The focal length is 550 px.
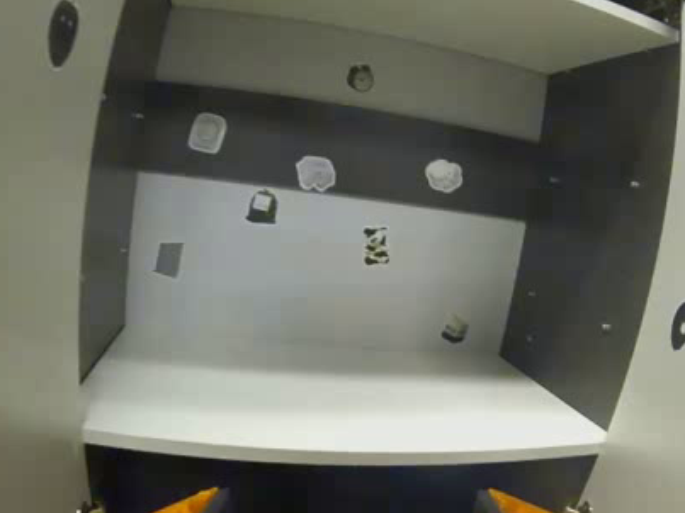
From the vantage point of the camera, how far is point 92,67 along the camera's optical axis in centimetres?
28.2

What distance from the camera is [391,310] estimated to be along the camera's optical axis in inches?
25.88

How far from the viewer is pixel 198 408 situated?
40.3 centimetres

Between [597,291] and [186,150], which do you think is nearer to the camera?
[597,291]

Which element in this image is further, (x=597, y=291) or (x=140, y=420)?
(x=597, y=291)

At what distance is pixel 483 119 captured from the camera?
25.05 inches

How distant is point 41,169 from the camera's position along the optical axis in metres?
0.24

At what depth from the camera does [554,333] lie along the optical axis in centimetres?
55.2

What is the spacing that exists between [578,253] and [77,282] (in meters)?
0.47

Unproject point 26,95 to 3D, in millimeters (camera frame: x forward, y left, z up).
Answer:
(207, 144, 83)

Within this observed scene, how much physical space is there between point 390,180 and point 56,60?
0.45 meters

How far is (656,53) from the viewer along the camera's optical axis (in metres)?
0.44

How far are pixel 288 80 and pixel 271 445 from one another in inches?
17.77

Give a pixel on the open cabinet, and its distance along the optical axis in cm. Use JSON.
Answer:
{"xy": [337, 393], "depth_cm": 47.7}

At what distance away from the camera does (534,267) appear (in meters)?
0.62

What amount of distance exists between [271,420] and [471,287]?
0.36 meters

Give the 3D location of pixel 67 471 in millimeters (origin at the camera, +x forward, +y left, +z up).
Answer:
(300, 183, -160)

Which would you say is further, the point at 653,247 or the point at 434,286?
the point at 434,286
